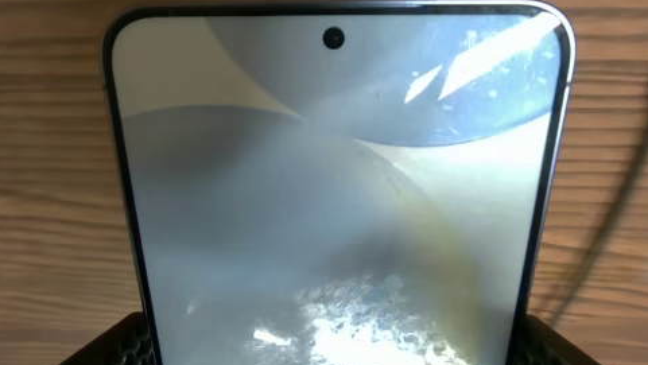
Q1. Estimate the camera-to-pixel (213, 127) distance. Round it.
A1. Depth: 7 centimetres.

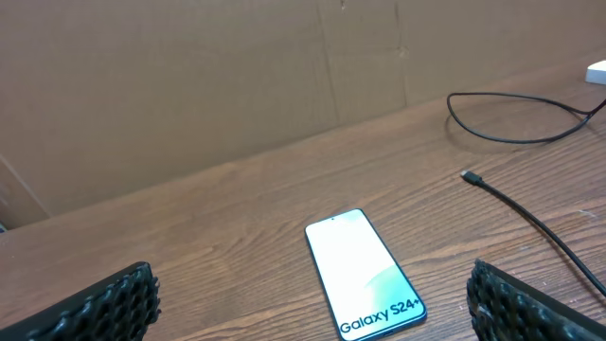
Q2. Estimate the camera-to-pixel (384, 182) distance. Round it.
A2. Depth: 43 centimetres.

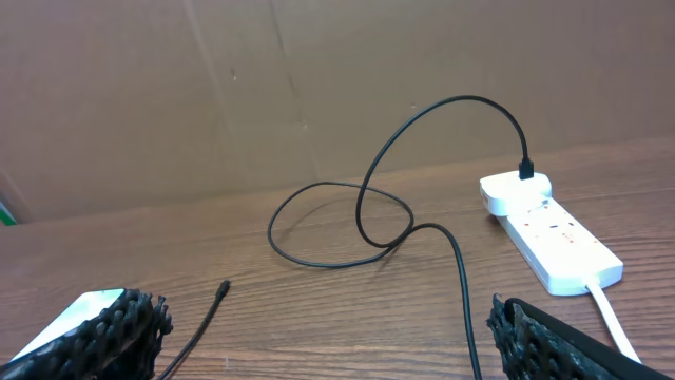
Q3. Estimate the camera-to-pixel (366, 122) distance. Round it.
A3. Depth: 60 centimetres.

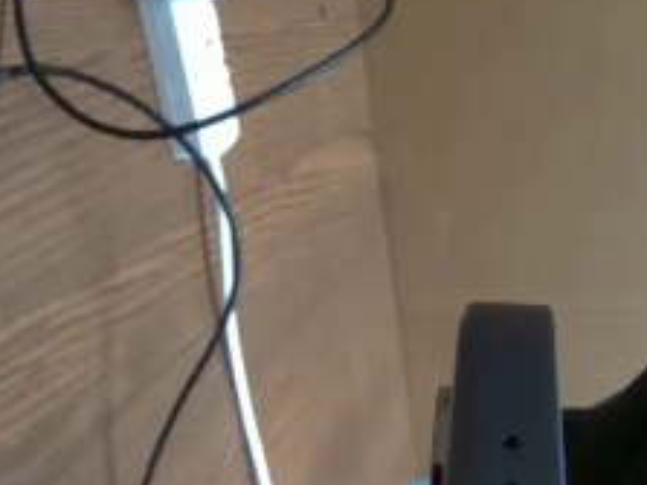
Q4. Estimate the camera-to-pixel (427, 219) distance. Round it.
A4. Depth: 103 centimetres.

